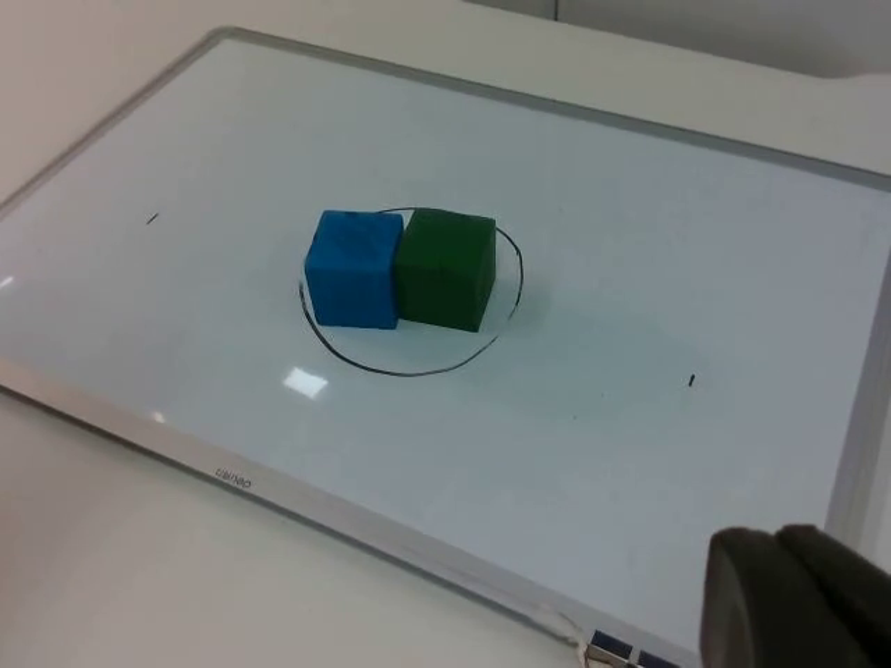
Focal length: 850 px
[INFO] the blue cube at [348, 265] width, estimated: 1.9 inches.
